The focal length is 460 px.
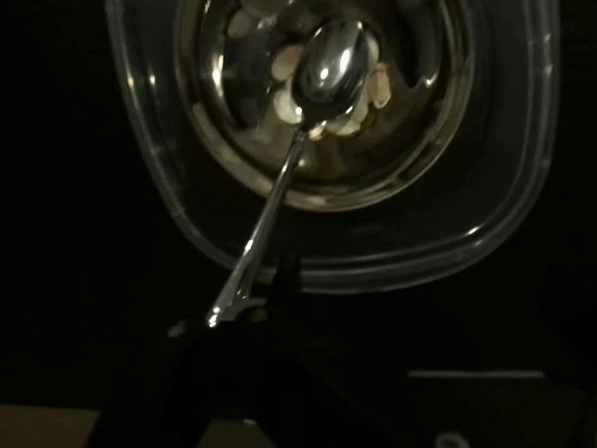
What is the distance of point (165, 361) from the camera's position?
100mm

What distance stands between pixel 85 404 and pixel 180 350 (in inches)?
12.73

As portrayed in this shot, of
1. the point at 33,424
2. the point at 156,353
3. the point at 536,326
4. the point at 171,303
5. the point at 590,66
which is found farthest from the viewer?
the point at 33,424

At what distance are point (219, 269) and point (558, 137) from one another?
216 millimetres

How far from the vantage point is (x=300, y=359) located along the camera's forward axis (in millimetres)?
91

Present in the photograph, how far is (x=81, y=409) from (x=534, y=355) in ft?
1.11

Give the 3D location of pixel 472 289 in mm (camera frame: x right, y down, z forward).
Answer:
(106, 40, 272)

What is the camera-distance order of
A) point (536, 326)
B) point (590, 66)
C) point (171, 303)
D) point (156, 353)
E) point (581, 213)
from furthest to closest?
1. point (171, 303)
2. point (536, 326)
3. point (581, 213)
4. point (590, 66)
5. point (156, 353)

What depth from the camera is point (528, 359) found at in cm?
28.0

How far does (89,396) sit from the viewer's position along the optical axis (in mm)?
368

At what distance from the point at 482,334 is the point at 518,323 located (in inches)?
0.90

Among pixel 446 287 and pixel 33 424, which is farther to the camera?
pixel 33 424

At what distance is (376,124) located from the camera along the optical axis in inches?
8.18

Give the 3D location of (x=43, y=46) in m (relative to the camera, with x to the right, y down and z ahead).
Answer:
(-0.148, -0.104, 0.279)

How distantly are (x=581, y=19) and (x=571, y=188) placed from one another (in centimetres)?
8.5

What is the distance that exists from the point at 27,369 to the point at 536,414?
393mm

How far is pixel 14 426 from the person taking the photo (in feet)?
1.23

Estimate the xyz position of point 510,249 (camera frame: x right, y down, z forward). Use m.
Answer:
(0.124, 0.015, 0.258)

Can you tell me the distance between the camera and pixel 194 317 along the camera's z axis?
0.32 metres

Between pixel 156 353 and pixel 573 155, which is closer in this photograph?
pixel 156 353

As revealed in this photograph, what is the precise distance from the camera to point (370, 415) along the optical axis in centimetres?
7.4

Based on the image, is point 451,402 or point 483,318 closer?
point 451,402

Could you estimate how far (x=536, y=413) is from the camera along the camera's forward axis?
8.2 centimetres
